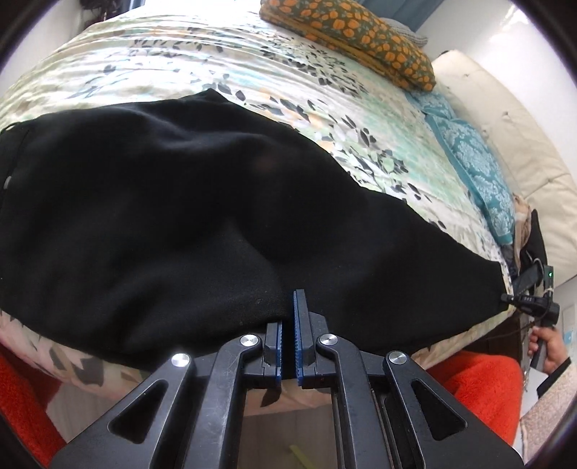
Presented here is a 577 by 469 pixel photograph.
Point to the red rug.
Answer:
[480,390]

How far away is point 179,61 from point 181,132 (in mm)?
253

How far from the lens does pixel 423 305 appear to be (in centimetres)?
21.9

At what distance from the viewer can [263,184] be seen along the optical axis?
0.584 feet

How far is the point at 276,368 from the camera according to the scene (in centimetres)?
6.8

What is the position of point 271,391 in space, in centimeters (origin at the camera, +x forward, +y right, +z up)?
(13.6, -1.0, -11.3)

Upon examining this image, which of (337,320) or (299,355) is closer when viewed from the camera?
(299,355)

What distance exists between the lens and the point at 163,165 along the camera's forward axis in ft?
0.462

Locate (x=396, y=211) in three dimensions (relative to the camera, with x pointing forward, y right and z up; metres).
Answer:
(0.253, 0.139, 0.034)

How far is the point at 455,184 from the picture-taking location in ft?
1.766

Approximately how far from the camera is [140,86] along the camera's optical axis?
0.207 metres

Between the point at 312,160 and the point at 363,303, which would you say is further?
the point at 312,160

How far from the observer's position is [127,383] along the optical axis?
9.3 centimetres

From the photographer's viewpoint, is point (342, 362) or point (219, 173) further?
point (219, 173)

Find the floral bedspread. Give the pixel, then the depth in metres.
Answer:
[224,65], 0.303 metres

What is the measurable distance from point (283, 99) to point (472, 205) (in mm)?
678

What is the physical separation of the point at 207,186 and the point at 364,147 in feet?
1.009

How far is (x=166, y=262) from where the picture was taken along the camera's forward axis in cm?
13.0

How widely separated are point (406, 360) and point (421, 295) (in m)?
0.202
